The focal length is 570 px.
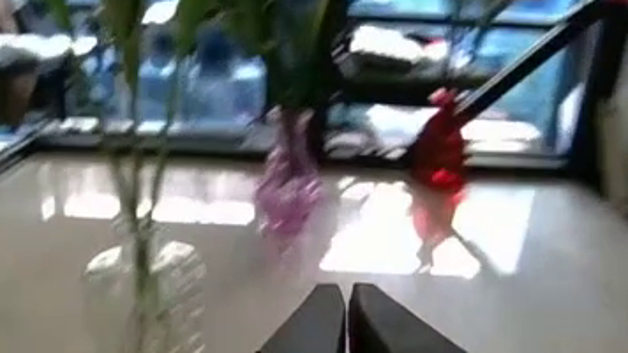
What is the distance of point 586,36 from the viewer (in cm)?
72.6

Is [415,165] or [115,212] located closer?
[115,212]

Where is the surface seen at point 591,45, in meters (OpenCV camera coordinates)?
(0.342, -0.161, 0.723)

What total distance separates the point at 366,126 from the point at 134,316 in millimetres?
534

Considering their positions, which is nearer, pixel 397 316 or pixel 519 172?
pixel 397 316

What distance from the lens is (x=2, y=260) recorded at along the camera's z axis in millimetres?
452

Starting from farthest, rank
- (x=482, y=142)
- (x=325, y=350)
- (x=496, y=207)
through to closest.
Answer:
(x=482, y=142) → (x=496, y=207) → (x=325, y=350)

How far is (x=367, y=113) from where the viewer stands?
77.9cm

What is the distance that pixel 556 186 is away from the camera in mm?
726

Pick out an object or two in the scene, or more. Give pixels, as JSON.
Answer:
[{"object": "clear vase", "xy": [145, 318]}]

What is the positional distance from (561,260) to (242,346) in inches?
12.53

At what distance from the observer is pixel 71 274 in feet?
1.44

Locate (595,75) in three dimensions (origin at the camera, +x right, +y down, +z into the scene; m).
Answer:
(0.349, -0.125, 0.727)

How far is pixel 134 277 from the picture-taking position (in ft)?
1.02

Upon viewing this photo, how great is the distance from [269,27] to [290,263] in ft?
0.66

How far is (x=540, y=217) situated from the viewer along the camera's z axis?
62.6cm

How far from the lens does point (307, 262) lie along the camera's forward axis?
494 mm

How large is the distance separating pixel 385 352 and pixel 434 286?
405 millimetres
